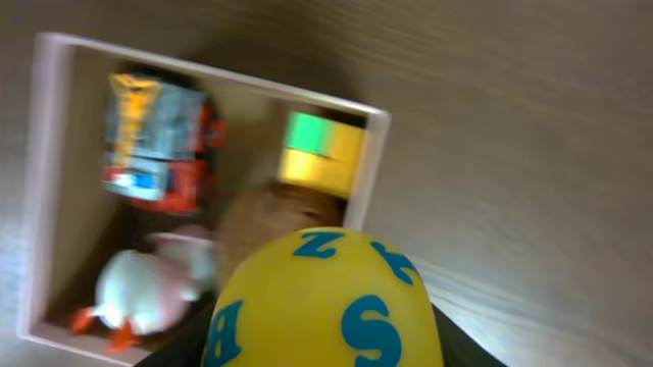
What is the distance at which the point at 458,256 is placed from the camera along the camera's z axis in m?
0.280

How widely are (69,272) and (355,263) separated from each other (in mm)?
248

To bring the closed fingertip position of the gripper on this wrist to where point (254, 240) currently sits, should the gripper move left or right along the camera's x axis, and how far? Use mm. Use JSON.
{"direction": "left", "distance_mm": 45}

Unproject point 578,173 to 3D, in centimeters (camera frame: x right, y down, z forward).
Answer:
(20.4, -0.7, 26.3)

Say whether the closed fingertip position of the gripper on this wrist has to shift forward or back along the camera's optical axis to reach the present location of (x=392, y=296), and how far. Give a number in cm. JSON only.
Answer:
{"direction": "back", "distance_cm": 2.8}

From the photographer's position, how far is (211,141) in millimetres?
271

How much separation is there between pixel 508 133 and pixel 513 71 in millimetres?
47

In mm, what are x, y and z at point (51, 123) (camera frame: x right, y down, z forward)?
(-156, -34, 188)

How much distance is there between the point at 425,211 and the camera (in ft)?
0.908

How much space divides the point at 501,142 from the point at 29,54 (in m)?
0.408

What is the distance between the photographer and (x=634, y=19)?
0.245m

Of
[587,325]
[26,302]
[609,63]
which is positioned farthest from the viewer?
[587,325]

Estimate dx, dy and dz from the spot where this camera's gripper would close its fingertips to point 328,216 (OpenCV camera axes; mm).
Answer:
(3, -12, 123)

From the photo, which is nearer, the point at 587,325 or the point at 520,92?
the point at 520,92

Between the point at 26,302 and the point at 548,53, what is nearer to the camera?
the point at 26,302

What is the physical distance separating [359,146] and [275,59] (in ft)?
0.361

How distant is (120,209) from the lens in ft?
0.880

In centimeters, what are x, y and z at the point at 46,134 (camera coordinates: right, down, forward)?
(-15.9, -2.8, 18.8)

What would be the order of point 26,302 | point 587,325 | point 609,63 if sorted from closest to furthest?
point 26,302, point 609,63, point 587,325

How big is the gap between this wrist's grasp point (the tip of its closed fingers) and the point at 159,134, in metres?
0.177

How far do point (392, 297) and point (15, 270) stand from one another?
0.403 metres

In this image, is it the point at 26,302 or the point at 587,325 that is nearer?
the point at 26,302

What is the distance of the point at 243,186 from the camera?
28.4cm

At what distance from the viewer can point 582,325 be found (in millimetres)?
279

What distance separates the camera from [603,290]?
274 millimetres

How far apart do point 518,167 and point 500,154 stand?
0.061ft

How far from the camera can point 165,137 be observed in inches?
8.67
